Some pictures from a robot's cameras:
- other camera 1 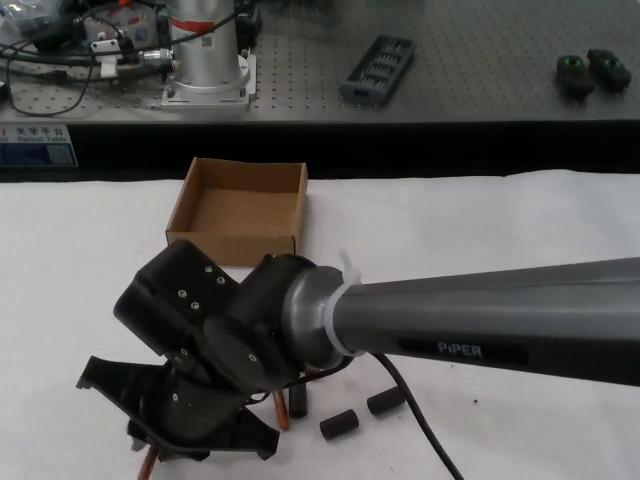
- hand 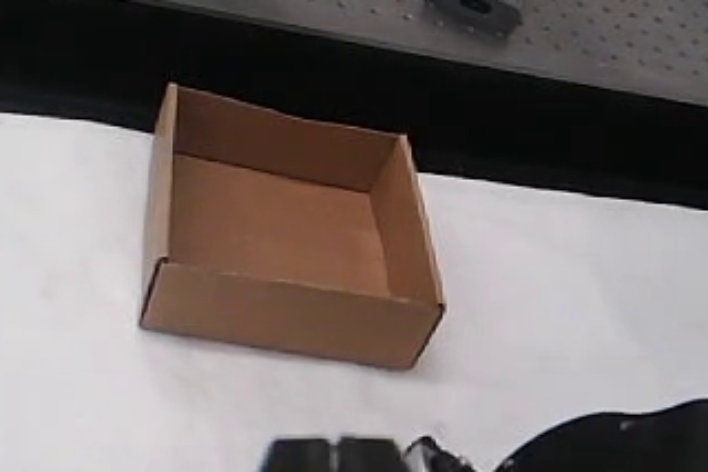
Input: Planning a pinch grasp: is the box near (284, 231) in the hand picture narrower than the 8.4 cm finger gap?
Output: No
